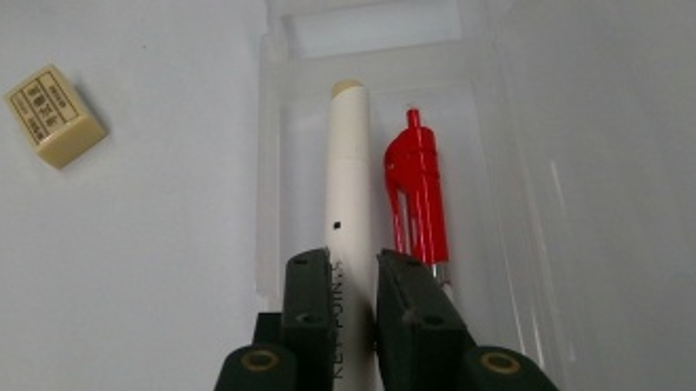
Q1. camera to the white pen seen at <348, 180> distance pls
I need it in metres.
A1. ~0.099 metres

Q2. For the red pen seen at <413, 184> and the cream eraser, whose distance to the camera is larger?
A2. The cream eraser

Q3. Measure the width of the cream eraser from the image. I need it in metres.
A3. ~0.022 metres

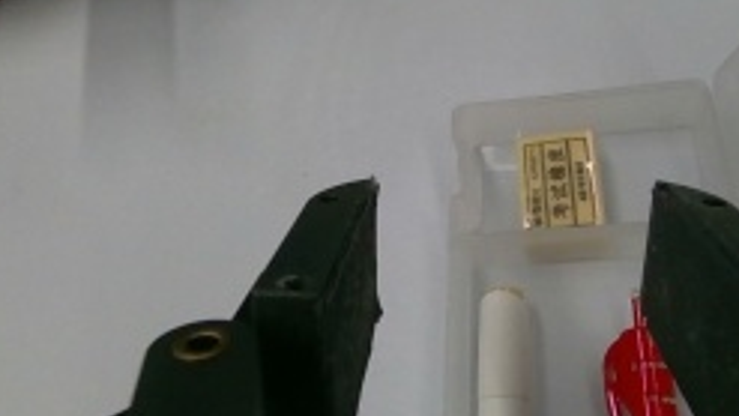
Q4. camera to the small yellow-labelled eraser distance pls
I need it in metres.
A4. ~0.179 metres

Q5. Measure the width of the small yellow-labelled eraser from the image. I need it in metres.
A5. ~0.020 metres

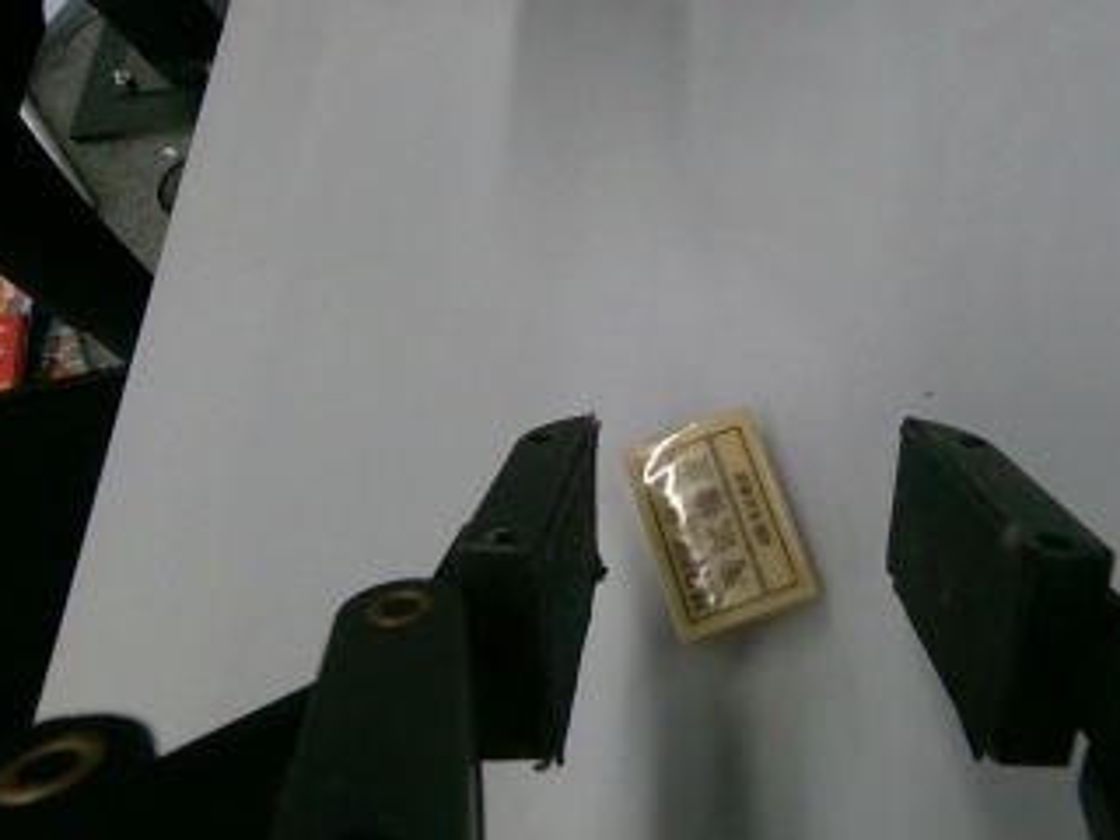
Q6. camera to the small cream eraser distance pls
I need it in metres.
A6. ~0.119 metres

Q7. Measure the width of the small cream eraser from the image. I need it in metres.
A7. ~0.023 metres

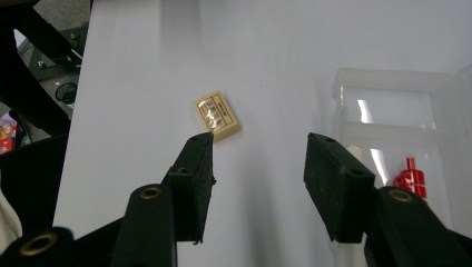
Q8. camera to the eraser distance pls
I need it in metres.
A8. ~0.173 metres

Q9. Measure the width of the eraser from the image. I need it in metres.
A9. ~0.022 metres

